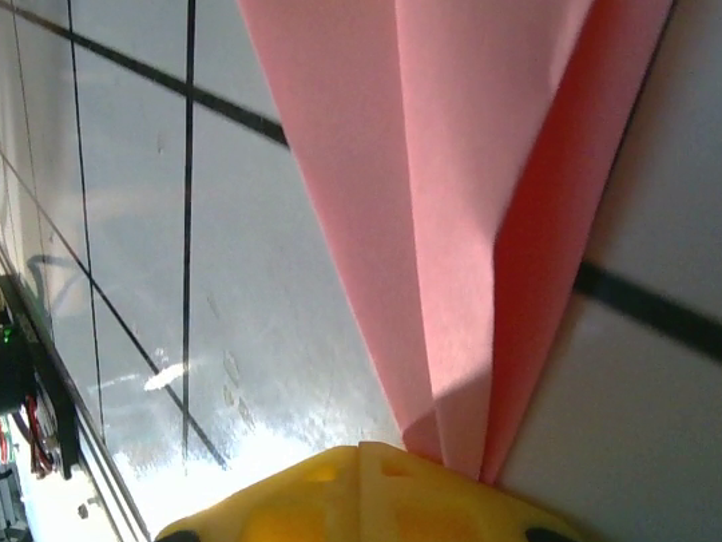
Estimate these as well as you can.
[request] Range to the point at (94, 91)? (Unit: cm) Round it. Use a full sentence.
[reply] The distance between the lens and the point at (94, 91) is 18 cm.
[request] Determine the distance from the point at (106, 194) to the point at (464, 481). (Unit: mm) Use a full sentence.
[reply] The direct distance between the point at (106, 194) and the point at (464, 481) works out to 170 mm.
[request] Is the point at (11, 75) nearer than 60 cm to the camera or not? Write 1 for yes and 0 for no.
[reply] 1
